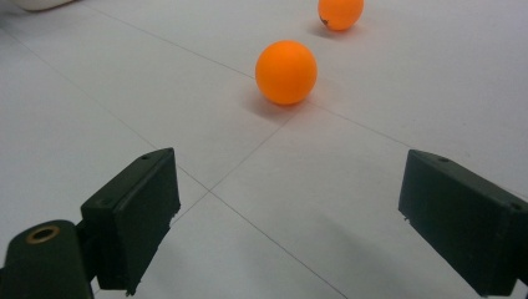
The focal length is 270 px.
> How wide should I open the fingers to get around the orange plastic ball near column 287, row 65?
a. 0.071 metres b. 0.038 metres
b.
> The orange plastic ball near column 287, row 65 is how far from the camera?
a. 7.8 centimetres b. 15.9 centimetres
b.
